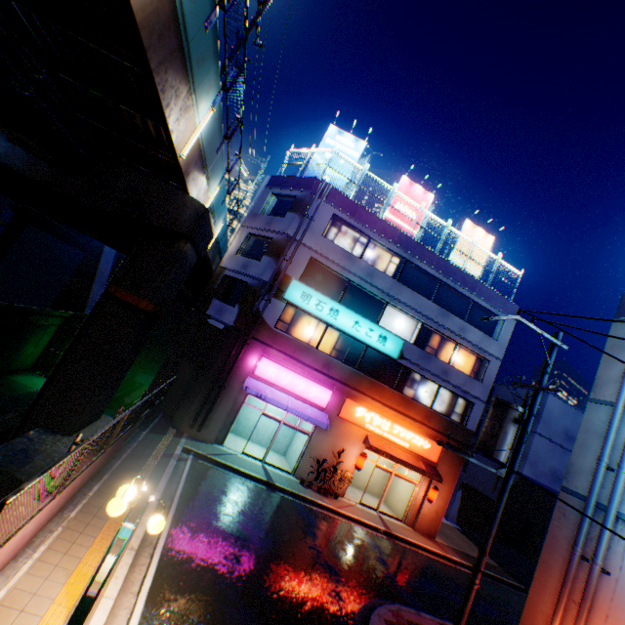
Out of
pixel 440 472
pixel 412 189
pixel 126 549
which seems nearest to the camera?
pixel 126 549

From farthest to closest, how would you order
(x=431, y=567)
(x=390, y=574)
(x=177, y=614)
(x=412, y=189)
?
(x=412, y=189) → (x=431, y=567) → (x=390, y=574) → (x=177, y=614)

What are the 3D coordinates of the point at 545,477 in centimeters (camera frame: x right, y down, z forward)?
(1616, 1142, 2169)

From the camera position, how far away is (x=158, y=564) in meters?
7.45

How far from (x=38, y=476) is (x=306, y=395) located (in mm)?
13510

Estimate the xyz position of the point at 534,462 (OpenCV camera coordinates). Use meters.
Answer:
(15.32, 10.34, 21.55)

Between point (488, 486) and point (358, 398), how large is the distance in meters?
13.4

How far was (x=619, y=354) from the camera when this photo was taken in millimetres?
10219

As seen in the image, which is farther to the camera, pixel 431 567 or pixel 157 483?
pixel 431 567

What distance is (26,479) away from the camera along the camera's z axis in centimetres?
801

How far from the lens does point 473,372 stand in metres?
20.9

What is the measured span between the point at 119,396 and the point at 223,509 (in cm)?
3322

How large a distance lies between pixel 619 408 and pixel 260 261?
16.0 m

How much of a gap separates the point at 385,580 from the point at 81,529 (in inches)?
417

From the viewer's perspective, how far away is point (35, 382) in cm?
2762

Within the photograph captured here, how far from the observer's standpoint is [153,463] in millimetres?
11352

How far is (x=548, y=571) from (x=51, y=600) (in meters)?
12.3

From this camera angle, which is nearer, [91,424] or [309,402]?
[91,424]

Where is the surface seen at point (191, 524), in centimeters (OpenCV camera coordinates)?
(-365, 642, 945)

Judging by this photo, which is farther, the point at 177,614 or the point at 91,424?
the point at 91,424

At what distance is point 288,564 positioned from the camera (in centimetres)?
984

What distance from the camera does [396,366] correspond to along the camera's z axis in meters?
19.6

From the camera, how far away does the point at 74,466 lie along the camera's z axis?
6141mm
